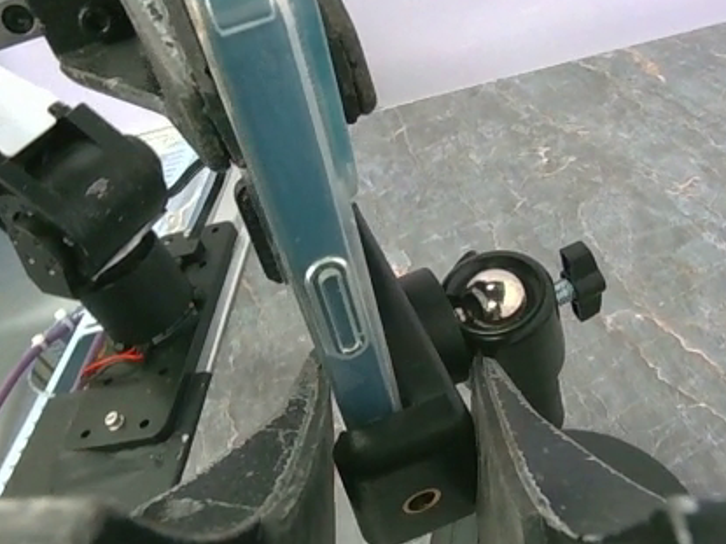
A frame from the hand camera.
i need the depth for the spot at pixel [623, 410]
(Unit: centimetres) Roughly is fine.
32 centimetres
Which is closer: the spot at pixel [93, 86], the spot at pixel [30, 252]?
the spot at pixel [93, 86]
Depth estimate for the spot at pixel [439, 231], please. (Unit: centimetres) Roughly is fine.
46 centimetres
